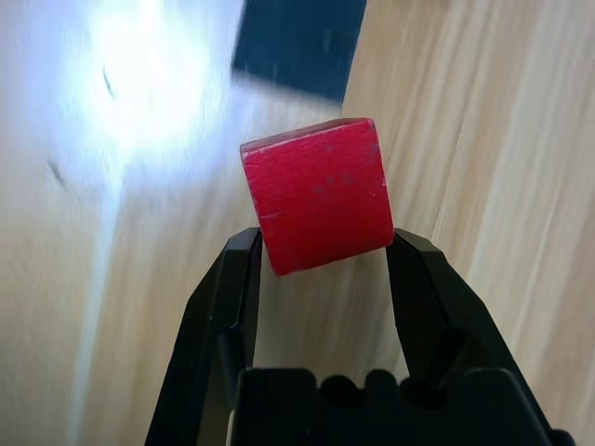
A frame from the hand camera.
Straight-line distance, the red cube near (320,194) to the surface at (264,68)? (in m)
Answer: Roughly 0.074 metres
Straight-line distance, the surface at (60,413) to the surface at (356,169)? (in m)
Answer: Roughly 0.164 metres
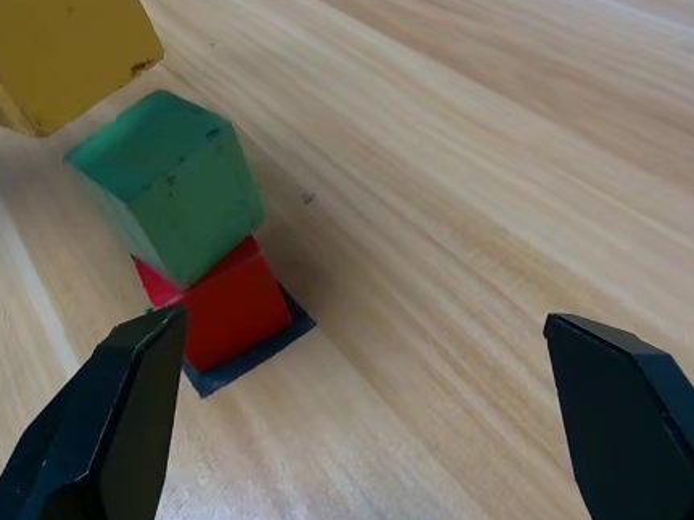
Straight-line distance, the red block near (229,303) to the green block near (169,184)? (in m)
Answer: Roughly 0.050 metres
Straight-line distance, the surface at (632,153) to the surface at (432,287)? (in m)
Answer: Roughly 0.099 metres
